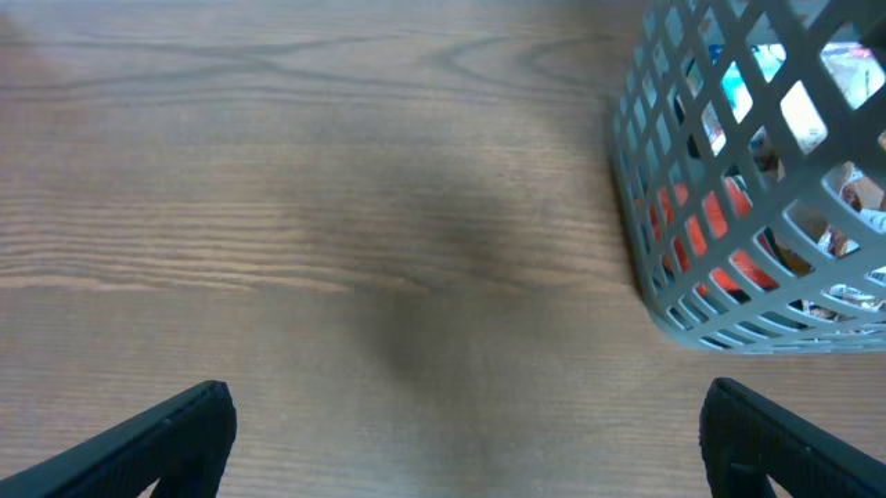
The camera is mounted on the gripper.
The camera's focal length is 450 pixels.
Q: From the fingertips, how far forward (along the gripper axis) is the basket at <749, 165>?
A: 0.112 m from the fingertips.
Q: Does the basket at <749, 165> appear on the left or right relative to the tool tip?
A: It's right for the basket at <749, 165>.
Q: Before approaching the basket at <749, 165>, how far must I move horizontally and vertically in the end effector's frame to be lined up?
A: The gripper should go 0.127 m right and 0.022 m up.
